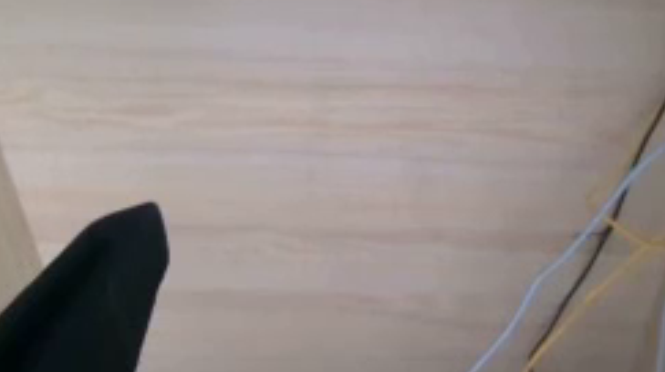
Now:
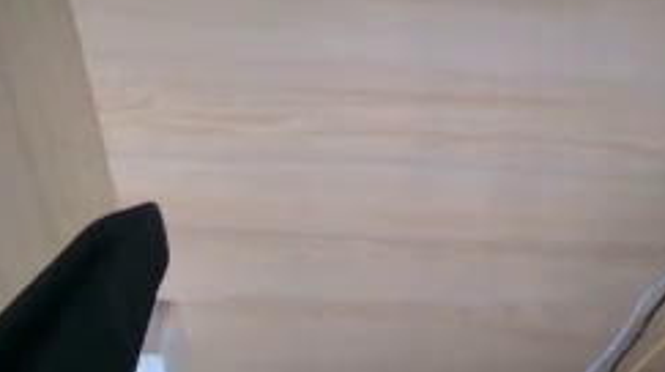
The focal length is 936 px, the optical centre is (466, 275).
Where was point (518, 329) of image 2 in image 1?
[431, 319]
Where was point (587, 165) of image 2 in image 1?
[480, 153]
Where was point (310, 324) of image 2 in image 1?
[223, 316]
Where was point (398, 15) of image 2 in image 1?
[274, 4]
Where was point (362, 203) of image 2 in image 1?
[261, 194]
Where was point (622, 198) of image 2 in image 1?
[520, 186]
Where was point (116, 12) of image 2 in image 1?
out of view
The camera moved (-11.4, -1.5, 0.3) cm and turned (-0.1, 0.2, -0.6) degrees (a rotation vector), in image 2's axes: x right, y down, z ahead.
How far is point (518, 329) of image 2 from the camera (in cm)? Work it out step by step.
Same point in image 1: (431, 319)
Lens distortion: small
With the camera's turn undone = (431, 319) rotated by (0.1, -0.2, 0.6) degrees = (427, 317)
Disparity in x = 427 − 518 = -91 px
Pixels from centre = 427 − 466 = -39 px
Depth = (focal length × move right − pixels from centre × move ahead) ÷ disparity = (936 × (-11.4) − (-39) × 0.3) ÷ (-91) = (-10670.4 − (-11.7)) ÷ (-91) = -10658.7 ÷ (-91) = 117.1 cm
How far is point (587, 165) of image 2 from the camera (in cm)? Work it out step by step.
Same point in image 1: (480, 153)
Lens distortion: small
With the camera's turn undone = (480, 153) rotated by (0.1, -0.2, 0.6) degrees = (478, 151)
Disparity in x = 478 − 587 = -109 px
Pixels from centre = 478 − 466 = 12 px
Depth = (focal length × move right − pixels from centre × move ahead) ÷ disparity = (936 × (-11.4) − 12 × 0.3) ÷ (-109) = (-10670.4 − 3.6) ÷ (-109) = -10674 ÷ (-109) = 97.9 cm
